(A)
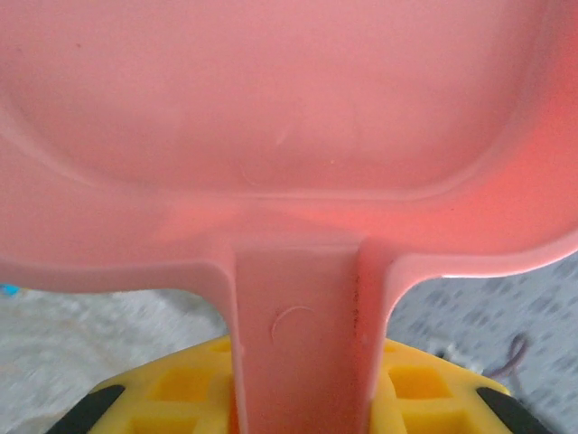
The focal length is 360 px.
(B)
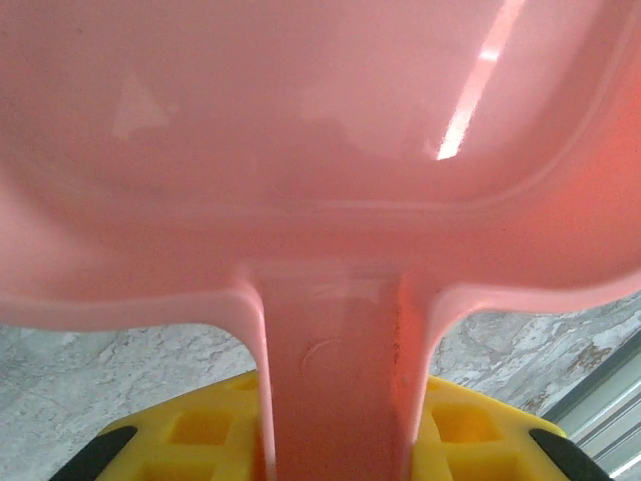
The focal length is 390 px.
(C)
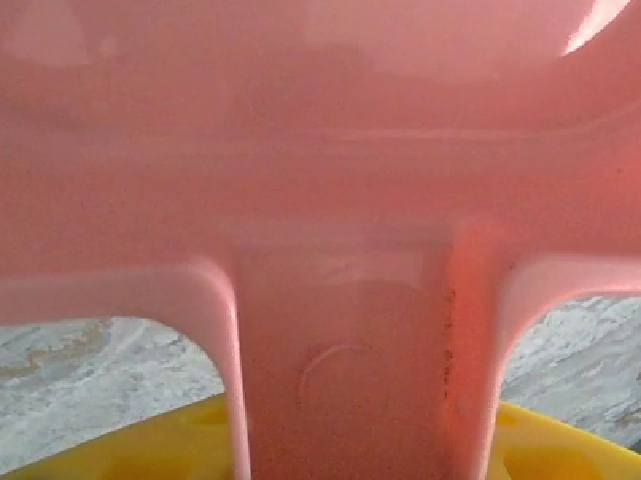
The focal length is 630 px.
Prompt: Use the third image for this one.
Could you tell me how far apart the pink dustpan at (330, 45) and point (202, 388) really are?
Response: 98 millimeters

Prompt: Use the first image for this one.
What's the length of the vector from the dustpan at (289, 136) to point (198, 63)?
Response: 26 millimeters

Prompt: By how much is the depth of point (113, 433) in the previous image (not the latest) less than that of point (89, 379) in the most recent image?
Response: 84 millimeters

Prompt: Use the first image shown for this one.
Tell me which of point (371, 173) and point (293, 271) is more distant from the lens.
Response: point (371, 173)

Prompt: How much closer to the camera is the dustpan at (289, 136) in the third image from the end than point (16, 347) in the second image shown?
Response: 22 millimeters

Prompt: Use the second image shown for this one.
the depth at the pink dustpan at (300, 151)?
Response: 90 millimeters

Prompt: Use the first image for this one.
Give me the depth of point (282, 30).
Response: 77 millimeters

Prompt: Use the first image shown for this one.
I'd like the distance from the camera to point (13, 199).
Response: 65 millimeters

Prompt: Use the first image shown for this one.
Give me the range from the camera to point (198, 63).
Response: 77 millimeters

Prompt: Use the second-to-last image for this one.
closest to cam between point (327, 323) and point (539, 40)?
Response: point (327, 323)

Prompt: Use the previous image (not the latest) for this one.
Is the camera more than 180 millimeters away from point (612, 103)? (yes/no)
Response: no

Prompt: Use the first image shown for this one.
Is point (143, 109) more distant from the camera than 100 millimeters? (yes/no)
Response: no

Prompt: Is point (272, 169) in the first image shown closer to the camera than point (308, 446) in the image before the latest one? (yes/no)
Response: no

